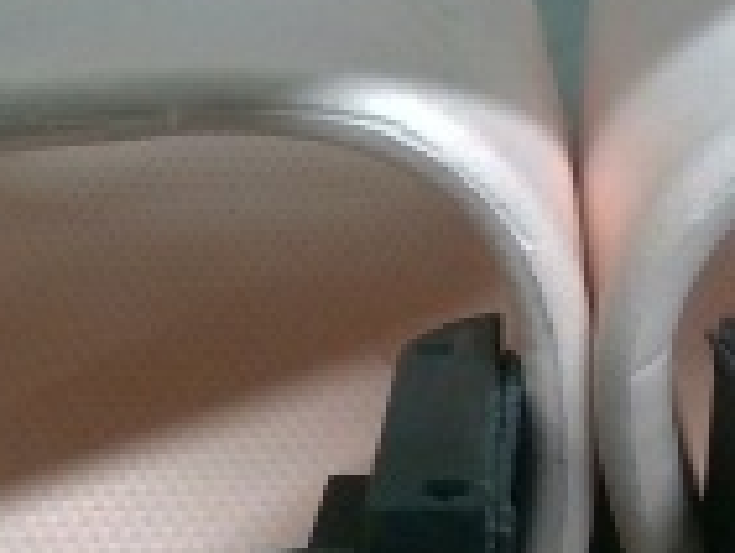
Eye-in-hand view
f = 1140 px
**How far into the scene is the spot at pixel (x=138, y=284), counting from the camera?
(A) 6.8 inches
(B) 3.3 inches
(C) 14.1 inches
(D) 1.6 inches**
A

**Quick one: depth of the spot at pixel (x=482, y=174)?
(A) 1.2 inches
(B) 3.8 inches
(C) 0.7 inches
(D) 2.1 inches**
B

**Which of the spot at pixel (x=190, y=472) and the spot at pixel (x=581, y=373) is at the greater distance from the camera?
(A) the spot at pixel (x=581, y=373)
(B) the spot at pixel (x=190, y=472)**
B

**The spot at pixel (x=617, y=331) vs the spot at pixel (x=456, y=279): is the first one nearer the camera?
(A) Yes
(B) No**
A

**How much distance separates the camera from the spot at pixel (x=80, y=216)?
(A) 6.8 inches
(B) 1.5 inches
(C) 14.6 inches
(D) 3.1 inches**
A

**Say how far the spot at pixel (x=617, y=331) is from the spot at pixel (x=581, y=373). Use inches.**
0.2 inches.

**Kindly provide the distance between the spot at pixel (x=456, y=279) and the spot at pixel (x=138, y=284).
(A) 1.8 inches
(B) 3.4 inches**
A

